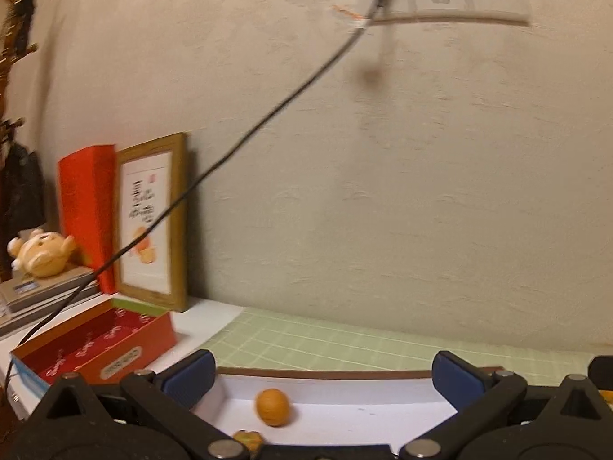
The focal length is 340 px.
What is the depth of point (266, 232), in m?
0.59
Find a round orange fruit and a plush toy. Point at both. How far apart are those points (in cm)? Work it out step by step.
Round orange fruit: at (273, 407), depth ~ 31.7 cm
Plush toy: at (42, 252), depth ~ 59.3 cm
Difference in the image plane ~ 66.5 cm
Depth difference = 59.3 - 31.7 = 27.6 cm
Total distance = sqrt(difference in the image plane**2 + depth difference**2) = sqrt(66.5**2 + 27.6**2) = 72.0 cm
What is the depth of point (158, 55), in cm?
56.4
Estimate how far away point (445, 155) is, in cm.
43.3
